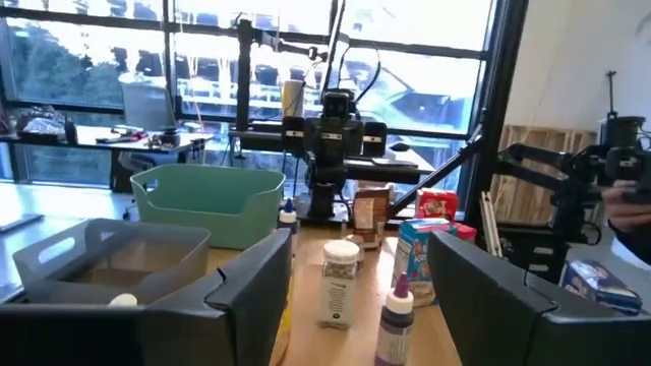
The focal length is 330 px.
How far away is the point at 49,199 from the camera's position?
3098 mm

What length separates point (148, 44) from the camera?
10.278 ft

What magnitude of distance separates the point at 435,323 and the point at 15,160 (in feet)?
15.218

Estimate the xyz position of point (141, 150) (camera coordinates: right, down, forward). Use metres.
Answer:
(-1.080, -0.206, 1.894)

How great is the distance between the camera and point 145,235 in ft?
1.685

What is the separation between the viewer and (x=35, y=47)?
3.095 metres

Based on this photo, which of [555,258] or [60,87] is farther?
[60,87]

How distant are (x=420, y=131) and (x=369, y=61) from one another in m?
0.902

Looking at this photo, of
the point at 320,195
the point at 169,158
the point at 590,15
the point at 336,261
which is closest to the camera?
the point at 336,261

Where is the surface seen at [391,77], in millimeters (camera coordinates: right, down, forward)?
(647, -1124, 3395)

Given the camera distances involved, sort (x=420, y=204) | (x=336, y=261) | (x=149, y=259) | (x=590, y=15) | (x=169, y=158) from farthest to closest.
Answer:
(x=590, y=15)
(x=169, y=158)
(x=420, y=204)
(x=149, y=259)
(x=336, y=261)

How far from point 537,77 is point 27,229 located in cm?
459.0

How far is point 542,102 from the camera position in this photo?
10.627 ft

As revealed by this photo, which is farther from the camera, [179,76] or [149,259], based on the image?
[179,76]

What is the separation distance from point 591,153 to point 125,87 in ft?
10.779

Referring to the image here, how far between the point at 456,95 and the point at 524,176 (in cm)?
276.2

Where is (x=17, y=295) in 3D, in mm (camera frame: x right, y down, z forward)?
(-391, 137, 411)

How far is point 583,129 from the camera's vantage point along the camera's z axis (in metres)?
3.292

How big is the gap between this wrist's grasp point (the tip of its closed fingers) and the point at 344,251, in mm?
312

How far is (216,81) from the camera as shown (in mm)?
3247

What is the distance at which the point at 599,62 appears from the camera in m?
3.151

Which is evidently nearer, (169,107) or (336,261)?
(336,261)

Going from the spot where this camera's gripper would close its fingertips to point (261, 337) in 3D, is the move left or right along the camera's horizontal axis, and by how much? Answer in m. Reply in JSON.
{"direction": "left", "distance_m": 0.026}

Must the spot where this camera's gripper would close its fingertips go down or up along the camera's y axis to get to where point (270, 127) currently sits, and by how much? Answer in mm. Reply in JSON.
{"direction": "up", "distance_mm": 253}

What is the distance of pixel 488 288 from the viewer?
71 mm

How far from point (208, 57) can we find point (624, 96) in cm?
408.8

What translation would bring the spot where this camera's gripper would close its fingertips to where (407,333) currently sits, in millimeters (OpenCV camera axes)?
(73, 136, 236)
